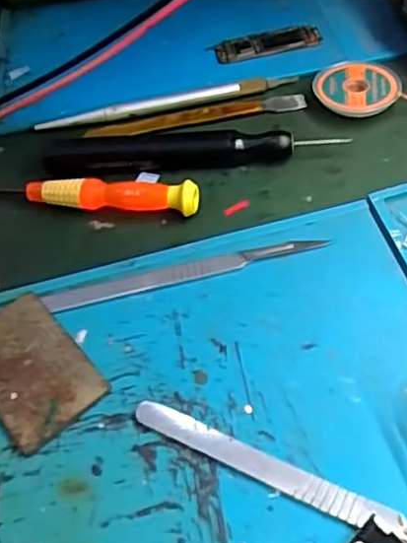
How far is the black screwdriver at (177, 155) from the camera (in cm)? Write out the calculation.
Opposite edges: (41, 159), (350, 139)
Physical span across the view ~ 15.5 cm
Span in the image = sqrt((350 - 41)**2 + (159 - 139)**2) = 310 px
Focal length ~ 630 px
Depth = focal length * physical span / span in the image = 630 * 15.5 / 310 = 31.5 cm
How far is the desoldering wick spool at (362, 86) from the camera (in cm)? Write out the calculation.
Opposite edges: (312, 90), (402, 90)
Physical span across the view ~ 4.9 cm
Span in the image = 402 - 312 = 90 px
Depth = focal length * physical span / span in the image = 630 * 4.9 / 90 = 34.3 cm
